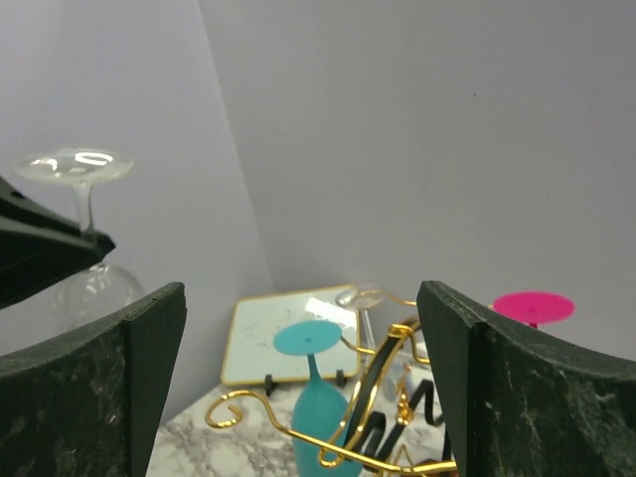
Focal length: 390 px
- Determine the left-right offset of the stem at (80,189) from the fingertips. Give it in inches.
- Roughly 5.9 in to the left.
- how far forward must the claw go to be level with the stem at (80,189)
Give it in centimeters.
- Approximately 11.0 cm.
